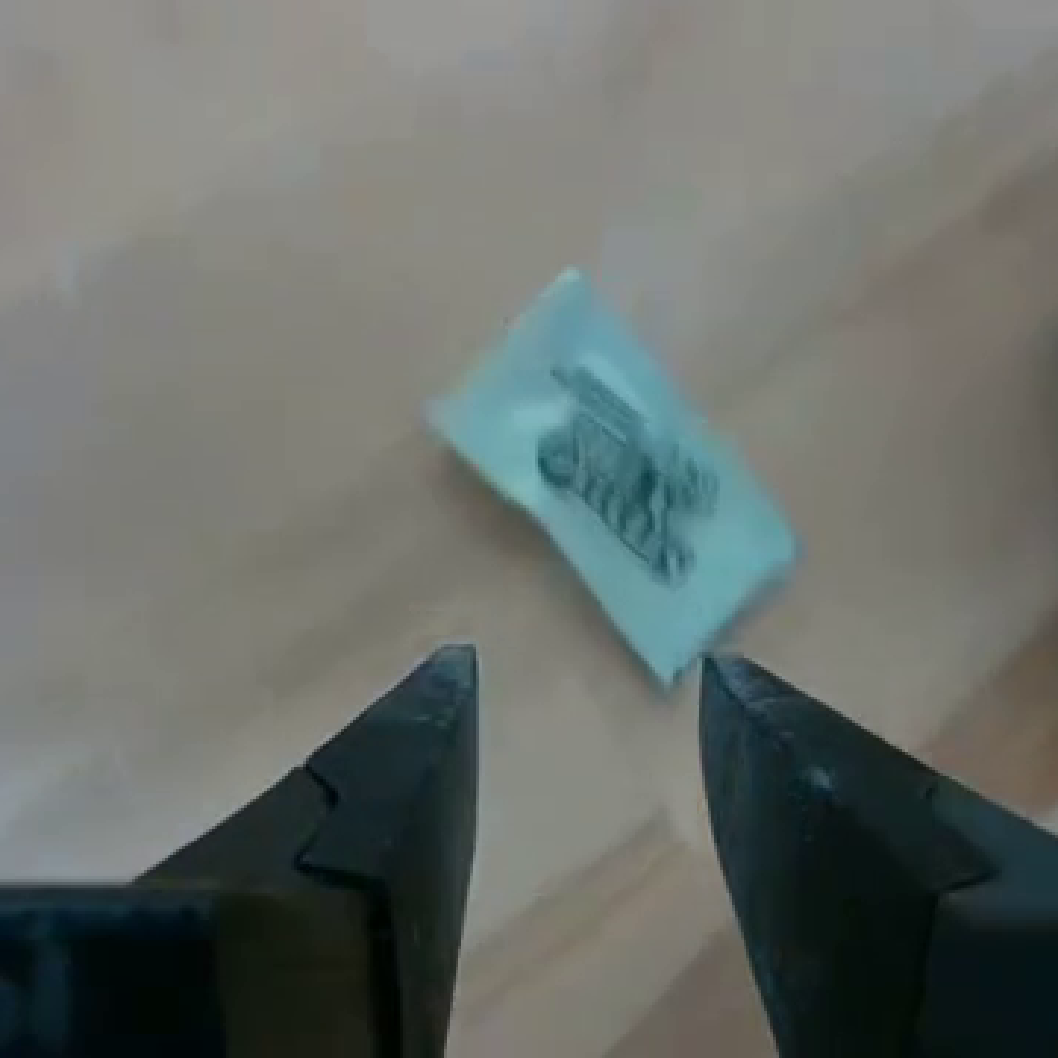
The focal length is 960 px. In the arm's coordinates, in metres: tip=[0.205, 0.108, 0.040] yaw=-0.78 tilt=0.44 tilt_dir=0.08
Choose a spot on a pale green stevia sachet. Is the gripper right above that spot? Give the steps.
Pale green stevia sachet: at (571, 424)
Spot straight below the gripper: (490, 647)
Error right in the picture ≈ 0.012 m
Error up in the picture ≈ 0.036 m
Picture right, in the arm's axes = (cos(yaw), sin(yaw)) = (cos(-0.78), sin(-0.78)) = (0.711, -0.703)
Picture up, in the arm's axes = (-sin(yaw), cos(yaw)) = (0.703, 0.711)
Move = error right × picture right + error up × picture up = 0.012 × (0.711, -0.703) + 0.036 × (0.703, 0.711) = (0.034, 0.017) m
New position = tip + move = (0.205, 0.108) + (0.034, 0.017) = (0.239, 0.125) m
Distance to move = √(0.034² + 0.017²) = 0.038 m
Lined up (within 0.02 m)? 0.038 ≥ 0.02, so no
